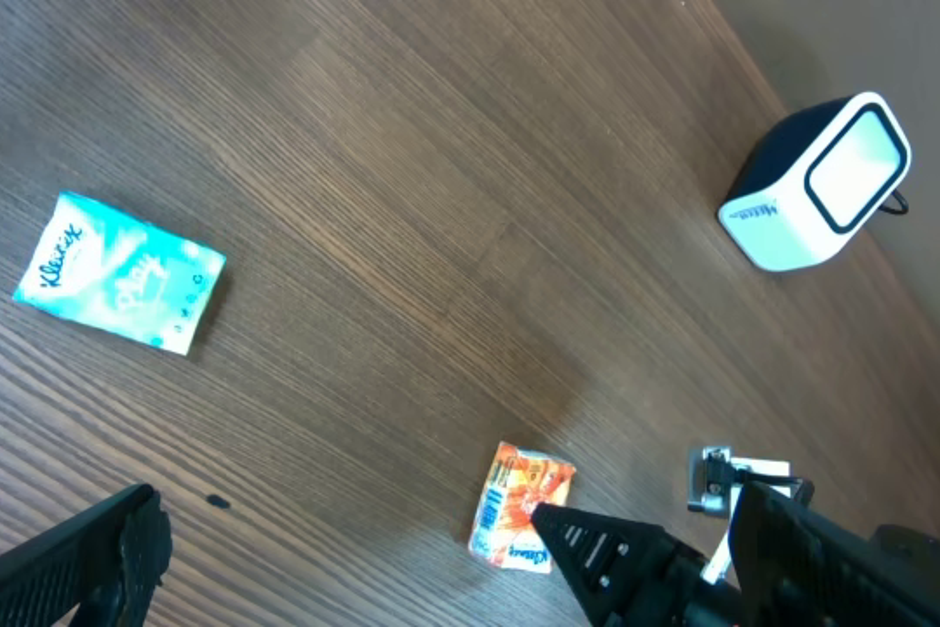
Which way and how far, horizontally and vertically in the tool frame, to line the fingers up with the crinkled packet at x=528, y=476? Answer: 4.9 cm right / 17.6 cm down
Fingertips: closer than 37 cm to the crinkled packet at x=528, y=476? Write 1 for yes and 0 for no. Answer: 1
